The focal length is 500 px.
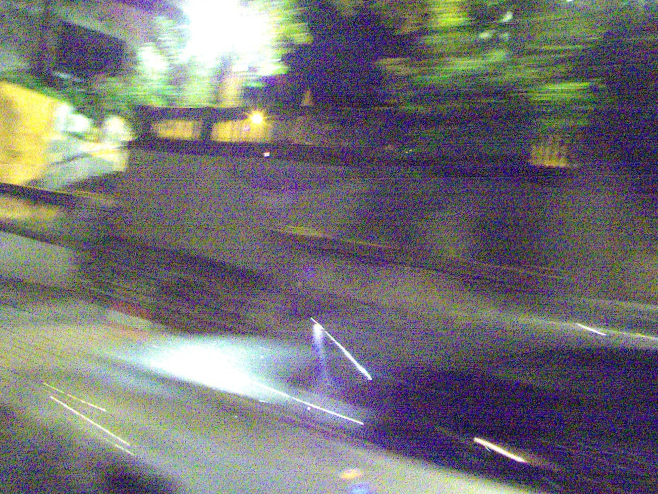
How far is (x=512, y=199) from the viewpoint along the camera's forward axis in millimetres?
8494

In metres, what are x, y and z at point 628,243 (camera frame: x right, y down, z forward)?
(2.80, -0.03, 5.01)

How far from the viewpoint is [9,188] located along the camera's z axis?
368 inches

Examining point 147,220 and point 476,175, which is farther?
point 147,220

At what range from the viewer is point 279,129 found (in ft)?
34.0

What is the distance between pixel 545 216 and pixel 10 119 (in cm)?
1077

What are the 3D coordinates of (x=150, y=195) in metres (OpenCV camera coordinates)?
(-4.45, -1.23, 12.00)

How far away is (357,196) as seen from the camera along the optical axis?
9.63 meters

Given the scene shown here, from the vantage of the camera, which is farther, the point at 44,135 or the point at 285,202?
the point at 44,135

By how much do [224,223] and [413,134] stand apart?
562cm

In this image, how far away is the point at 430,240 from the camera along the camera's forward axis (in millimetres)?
9006

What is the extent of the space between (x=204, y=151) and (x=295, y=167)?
263cm

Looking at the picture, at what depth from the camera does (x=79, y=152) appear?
14181 mm

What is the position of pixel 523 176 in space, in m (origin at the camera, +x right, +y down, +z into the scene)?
(3.09, -1.09, 8.37)

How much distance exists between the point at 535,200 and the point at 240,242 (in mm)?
5767

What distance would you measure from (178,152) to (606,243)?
924 centimetres

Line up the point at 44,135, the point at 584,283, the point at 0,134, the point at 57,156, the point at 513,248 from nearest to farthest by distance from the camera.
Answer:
the point at 584,283
the point at 513,248
the point at 0,134
the point at 44,135
the point at 57,156

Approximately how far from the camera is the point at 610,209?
16.8 ft

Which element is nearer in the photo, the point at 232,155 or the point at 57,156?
the point at 232,155

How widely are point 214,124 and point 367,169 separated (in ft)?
13.2

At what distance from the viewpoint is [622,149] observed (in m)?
5.11

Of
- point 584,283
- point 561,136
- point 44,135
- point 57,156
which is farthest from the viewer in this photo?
point 57,156

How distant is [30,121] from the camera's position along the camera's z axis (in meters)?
10.6
